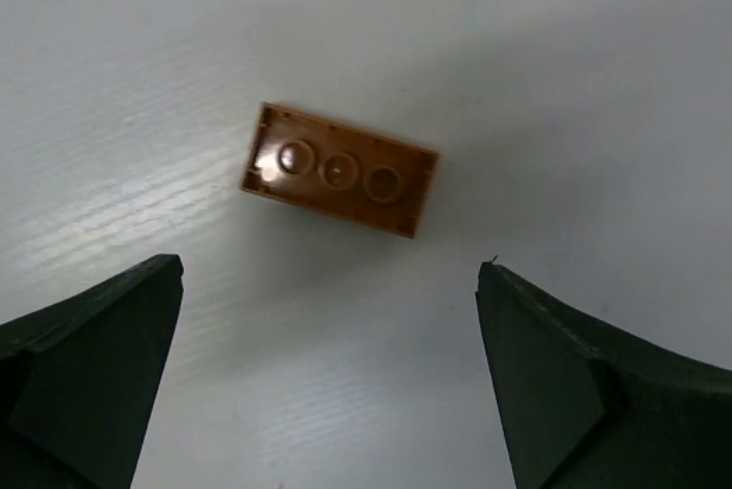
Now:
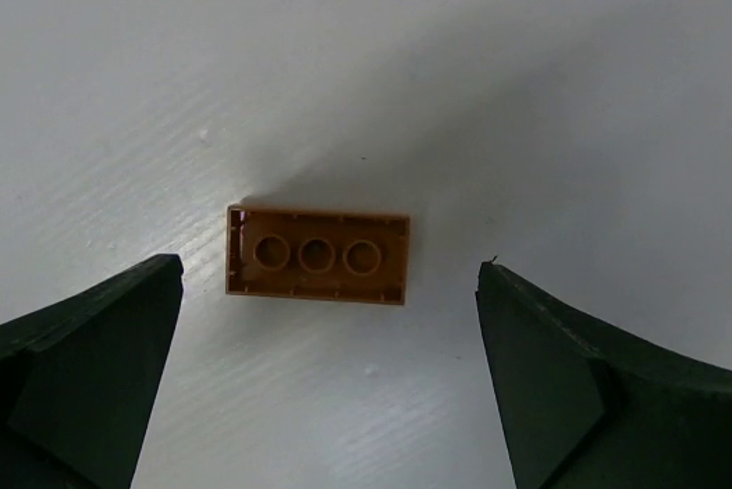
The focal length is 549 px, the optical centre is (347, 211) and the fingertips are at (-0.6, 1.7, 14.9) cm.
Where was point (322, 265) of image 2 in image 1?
[342, 182]
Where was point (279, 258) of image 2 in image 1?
[300, 166]
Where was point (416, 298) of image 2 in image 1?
[427, 240]
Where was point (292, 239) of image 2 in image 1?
[318, 149]
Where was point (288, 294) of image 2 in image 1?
[304, 204]
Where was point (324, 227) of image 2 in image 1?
[353, 145]
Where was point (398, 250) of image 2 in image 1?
[420, 184]
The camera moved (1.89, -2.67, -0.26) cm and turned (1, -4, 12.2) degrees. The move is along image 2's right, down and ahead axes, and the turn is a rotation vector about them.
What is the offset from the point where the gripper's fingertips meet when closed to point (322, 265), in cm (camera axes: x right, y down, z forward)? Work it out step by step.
Match in image 1: (342, 182)
Lens distortion: small
With the camera's turn undone = (342, 182) rotated by (-1, 4, -12.2) degrees = (375, 189)
Parallax in y = 189 - 265 = -76 px
Pixels from centre = 189 - 211 = -22 px
Depth = (focal length * move down - pixels from centre * move ahead) / parallax = (549 * (-2.67) - (-22) * (-0.26)) / (-76) = (-1465.83 - 5.72) / (-76) = -1471.55 / (-76) = 19.4 cm
Right of the camera = (x - centre x) * depth / focal length = (322 - 347) * 19.4 / 549 = -0.9 cm
Down from the camera = (y - centre y) * depth / focal length = (265 - 211) * 19.4 / 549 = 1.9 cm
Offset = (right, down, depth) - fingertips = (-0.9, 1.9, 19.4) - (-0.6, 1.7, 14.9) = (-0.3, 0.2, 4.5) cm
Would the fingertips close on that exact spot? no
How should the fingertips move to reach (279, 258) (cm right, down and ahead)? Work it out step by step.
Match in image 1: (300, 166)
Lens distortion: small
With the camera's turn undone = (300, 166) rotated by (-1, 4, -12.2) degrees = (331, 183)
Parallax in y = 183 - 258 = -75 px
Pixels from centre = 183 - 211 = -28 px
Depth = (focal length * move down - pixels from centre * move ahead) / parallax = (549 * (-2.67) - (-28) * (-0.26)) / (-75) = (-1465.83 - 7.28) / (-75) = -1473.11 / (-75) = 19.6 cm
Right of the camera = (x - centre x) * depth / focal length = (279 - 347) * 19.6 / 549 = -2.4 cm
Down from the camera = (y - centre y) * depth / focal length = (258 - 211) * 19.6 / 549 = 1.7 cm
Offset = (right, down, depth) - fingertips = (-2.4, 1.7, 19.6) - (-0.6, 1.7, 14.9) = (-1.8, 0.0, 4.7) cm
Would the fingertips close on that exact spot? no
